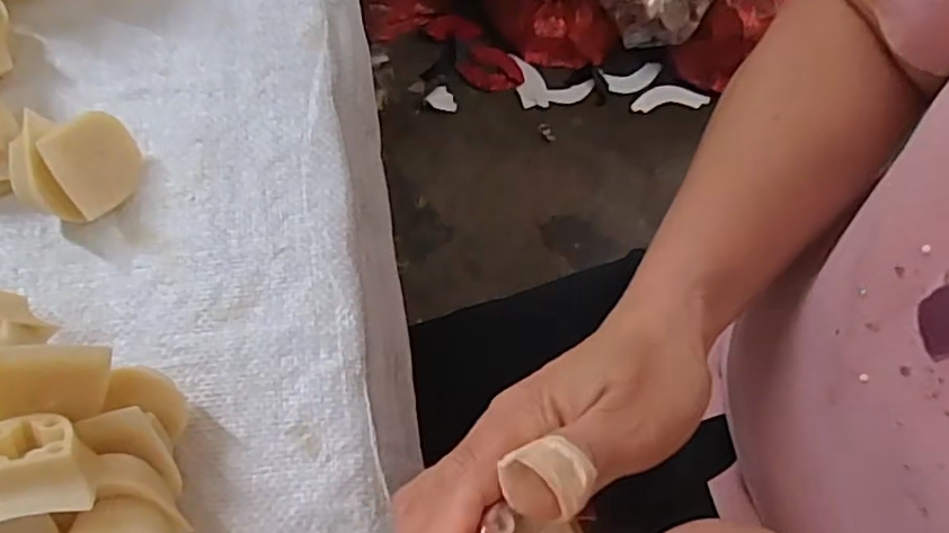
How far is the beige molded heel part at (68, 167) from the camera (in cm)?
30.9
